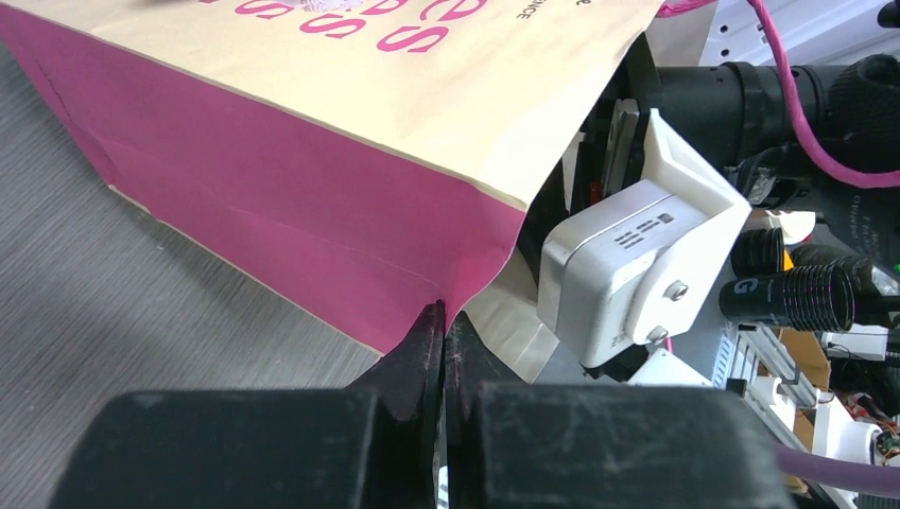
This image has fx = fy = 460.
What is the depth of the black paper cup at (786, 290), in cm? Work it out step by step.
True span ≈ 7.5 cm
Opposite edges: (786, 271), (786, 326)
Span in pixels = 326 - 271 = 55 px
Depth = focal length × true span / span in pixels = 460 × 7.5 / 55 = 62.7 cm
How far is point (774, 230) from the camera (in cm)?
72.0
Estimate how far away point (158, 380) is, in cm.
28.6
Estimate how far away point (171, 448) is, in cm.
3.1
